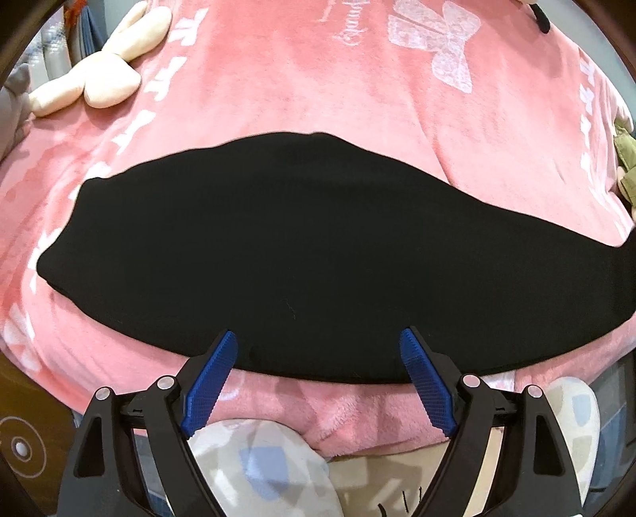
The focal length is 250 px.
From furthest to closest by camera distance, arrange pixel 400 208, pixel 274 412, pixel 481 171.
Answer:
pixel 481 171
pixel 400 208
pixel 274 412

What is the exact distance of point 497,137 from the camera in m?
0.341

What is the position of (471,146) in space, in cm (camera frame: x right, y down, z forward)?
(26.8, -20.9, 33.8)

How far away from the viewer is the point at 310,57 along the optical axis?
0.335 m

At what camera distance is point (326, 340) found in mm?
149

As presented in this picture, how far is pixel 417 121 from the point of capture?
361 millimetres

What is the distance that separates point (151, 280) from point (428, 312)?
20.9 centimetres

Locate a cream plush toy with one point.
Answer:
(92,76)

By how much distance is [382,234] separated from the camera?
7.40 inches

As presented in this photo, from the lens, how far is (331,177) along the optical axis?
0.206m

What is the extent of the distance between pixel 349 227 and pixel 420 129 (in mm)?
310

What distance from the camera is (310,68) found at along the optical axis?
340 millimetres

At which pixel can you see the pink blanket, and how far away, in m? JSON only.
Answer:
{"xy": [302, 80], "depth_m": 0.341}

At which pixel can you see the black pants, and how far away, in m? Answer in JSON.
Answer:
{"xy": [278, 259], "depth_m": 0.171}

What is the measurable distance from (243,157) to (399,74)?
0.383m

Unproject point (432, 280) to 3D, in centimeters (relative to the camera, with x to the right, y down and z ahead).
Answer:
(8.7, 1.2, 17.5)

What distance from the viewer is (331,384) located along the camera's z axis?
15.1 centimetres

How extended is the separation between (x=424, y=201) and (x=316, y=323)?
0.149 m

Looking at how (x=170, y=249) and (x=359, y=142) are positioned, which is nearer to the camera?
(x=170, y=249)
